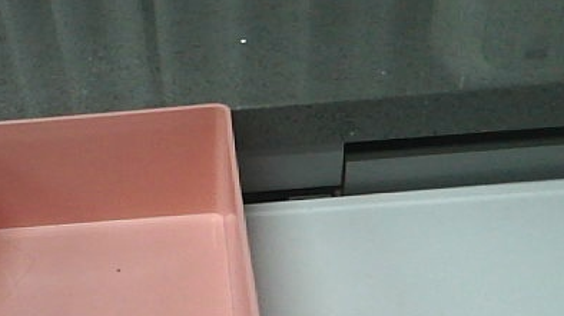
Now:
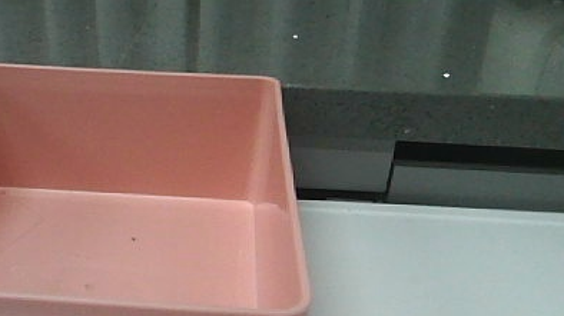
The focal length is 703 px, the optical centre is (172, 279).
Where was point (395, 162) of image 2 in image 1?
[347, 158]
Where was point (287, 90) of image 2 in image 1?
[237, 113]
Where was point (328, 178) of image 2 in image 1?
[287, 179]
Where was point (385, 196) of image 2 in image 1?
[342, 188]
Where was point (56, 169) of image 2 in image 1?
[40, 208]
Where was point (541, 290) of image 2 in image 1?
[482, 272]
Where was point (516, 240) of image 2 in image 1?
[460, 221]
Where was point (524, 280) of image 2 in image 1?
[467, 263]
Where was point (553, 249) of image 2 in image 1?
[493, 226]
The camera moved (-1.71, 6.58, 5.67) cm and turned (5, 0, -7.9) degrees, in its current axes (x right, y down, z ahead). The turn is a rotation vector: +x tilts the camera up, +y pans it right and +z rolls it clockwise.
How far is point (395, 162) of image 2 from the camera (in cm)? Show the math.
Same point in image 1: (347, 158)
Lens distortion: small
Corrected for the turn = (347, 158) rotated by (-5, 0, 7.9) degrees = (356, 245)
Disparity in y = 245 - 162 = 83 px
Pixels from centre = 245 - 279 = -34 px
Depth = (focal length * move down - pixels from centre * move ahead) / disparity = (703 * 6.58 - (-34) * 5.67) / 83 = (4625.74 - (-192.78)) / 83 = 4818.52 / 83 = 58.1 cm
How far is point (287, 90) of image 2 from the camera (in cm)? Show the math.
Same point in image 1: (237, 113)
Lens distortion: small
Corrected for the turn = (237, 113) rotated by (-5, 0, 7.9) degrees = (254, 187)
Disparity in y = 187 - 90 = 97 px
Pixels from centre = 187 - 279 = -92 px
Depth = (focal length * move down - pixels from centre * move ahead) / disparity = (703 * 6.58 - (-92) * 5.67) / 97 = (4625.74 - (-521.64)) / 97 = 5147.38 / 97 = 53.1 cm
